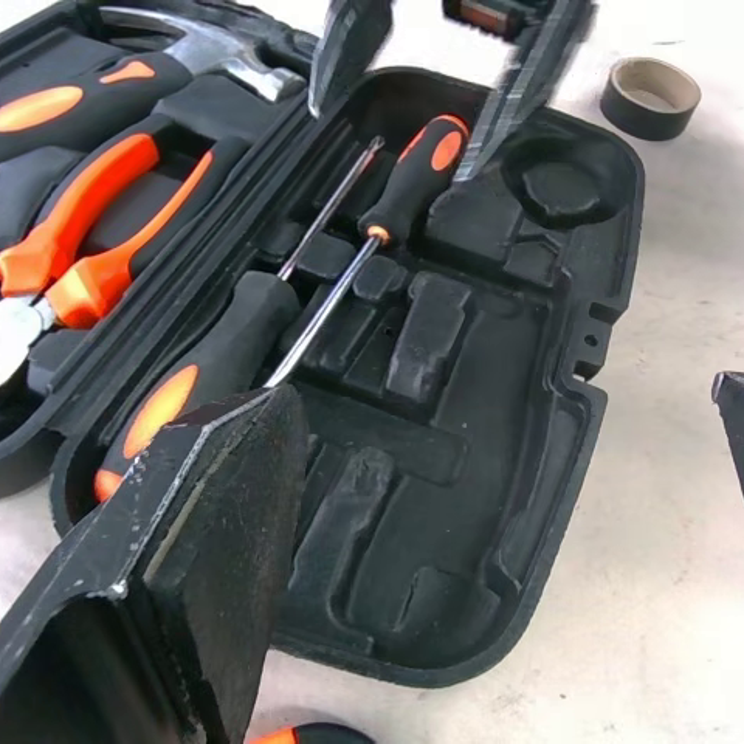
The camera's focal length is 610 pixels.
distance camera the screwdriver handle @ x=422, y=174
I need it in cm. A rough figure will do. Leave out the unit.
24
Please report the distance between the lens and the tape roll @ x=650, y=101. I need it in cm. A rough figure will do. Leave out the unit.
32
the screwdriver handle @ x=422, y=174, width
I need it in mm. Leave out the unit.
20
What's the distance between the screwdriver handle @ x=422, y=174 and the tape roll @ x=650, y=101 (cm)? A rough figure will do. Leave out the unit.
16
